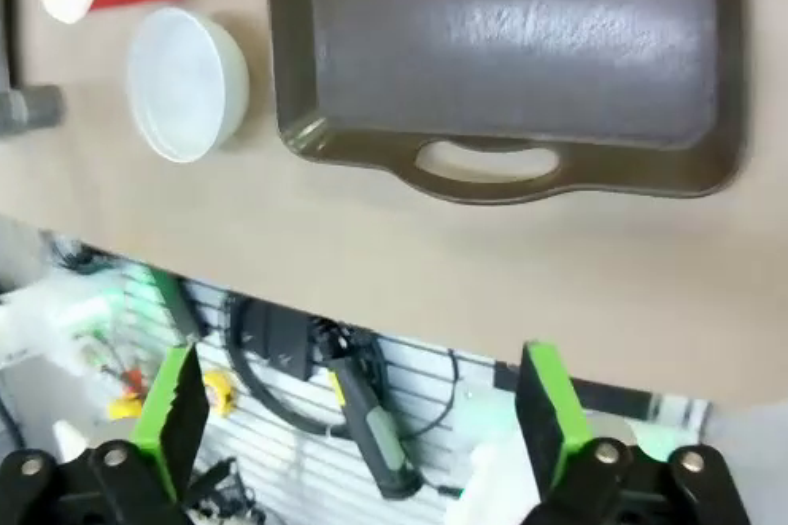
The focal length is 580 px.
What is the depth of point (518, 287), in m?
0.335
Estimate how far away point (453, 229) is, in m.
0.352
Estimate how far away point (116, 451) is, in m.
0.091
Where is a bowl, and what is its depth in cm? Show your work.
Pixel: (188, 86)
Endpoints: (187, 10), (187, 163)
Size in the image = 163 - 10 = 153 px
Real size: about 11.8 cm
Distance = focal length * real size / size in the image = 580 * 11.8 / 153 = 44.7 cm
